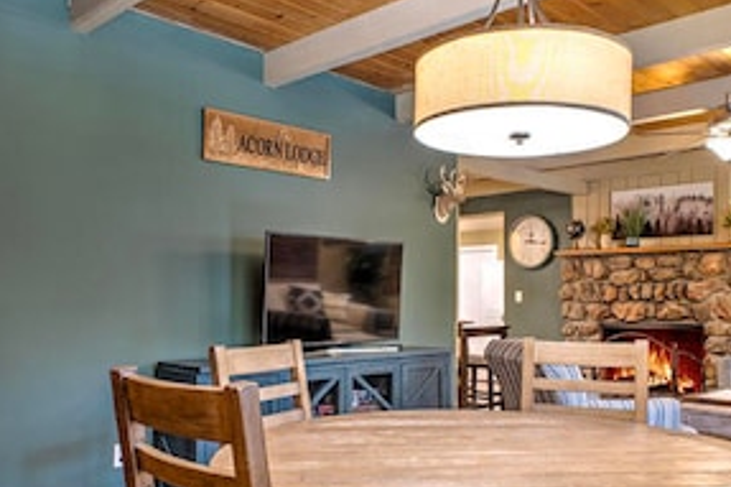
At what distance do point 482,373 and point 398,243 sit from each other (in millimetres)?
4209

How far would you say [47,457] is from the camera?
332cm

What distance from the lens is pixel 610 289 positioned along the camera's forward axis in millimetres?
6943

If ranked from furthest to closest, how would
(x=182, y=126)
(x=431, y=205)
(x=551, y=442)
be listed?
(x=431, y=205), (x=182, y=126), (x=551, y=442)

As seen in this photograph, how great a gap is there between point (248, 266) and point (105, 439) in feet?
3.98

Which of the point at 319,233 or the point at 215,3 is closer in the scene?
the point at 215,3

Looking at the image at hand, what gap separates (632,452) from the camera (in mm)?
1714

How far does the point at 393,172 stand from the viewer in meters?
5.09

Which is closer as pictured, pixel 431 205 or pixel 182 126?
pixel 182 126

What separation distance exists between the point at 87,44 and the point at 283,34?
1.03m

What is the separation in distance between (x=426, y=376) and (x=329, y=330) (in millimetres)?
757

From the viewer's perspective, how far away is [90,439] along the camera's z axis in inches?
137

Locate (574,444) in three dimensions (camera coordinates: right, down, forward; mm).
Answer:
(534, 516, 1812)

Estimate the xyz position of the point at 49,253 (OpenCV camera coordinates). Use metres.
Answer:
(-1.46, 0.06, 3.41)

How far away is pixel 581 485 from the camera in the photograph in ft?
4.69

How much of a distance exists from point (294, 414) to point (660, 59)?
9.27ft

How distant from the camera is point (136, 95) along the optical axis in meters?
3.75

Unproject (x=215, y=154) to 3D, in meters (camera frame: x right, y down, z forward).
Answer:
(-0.82, -0.48, 4.03)

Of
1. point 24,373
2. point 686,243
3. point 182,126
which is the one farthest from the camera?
point 686,243

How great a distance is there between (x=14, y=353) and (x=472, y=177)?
5.03 m

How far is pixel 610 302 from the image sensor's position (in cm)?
693

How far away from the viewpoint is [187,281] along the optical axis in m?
3.91

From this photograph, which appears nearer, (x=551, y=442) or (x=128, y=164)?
(x=551, y=442)
